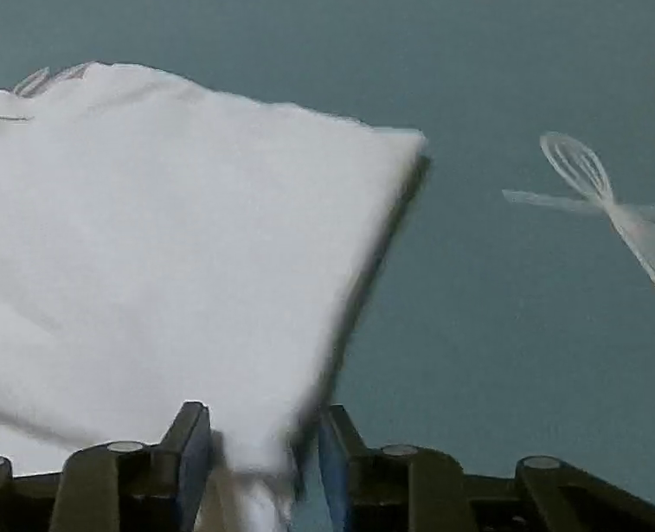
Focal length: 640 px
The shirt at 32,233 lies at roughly two hundred twenty-six millimetres from the camera.
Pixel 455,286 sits two hundred ten millimetres from the camera.
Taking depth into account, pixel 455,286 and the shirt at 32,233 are one hundred fifty-six millimetres apart.
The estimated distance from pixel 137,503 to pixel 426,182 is one hundred ninety-two millimetres.
